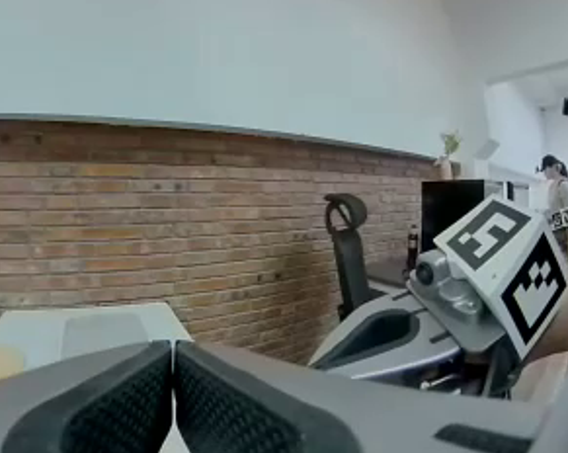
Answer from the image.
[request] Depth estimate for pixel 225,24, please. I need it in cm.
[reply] 101.8
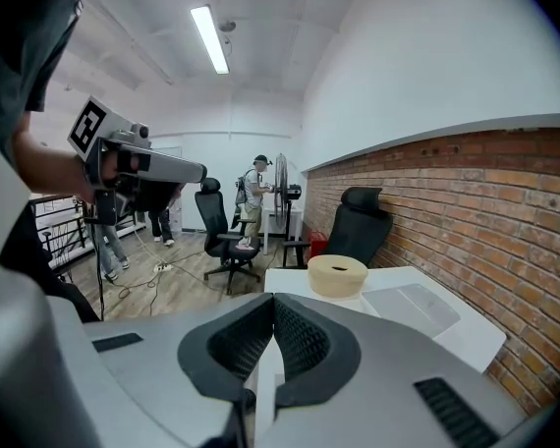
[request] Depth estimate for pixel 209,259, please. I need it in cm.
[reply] 204.7
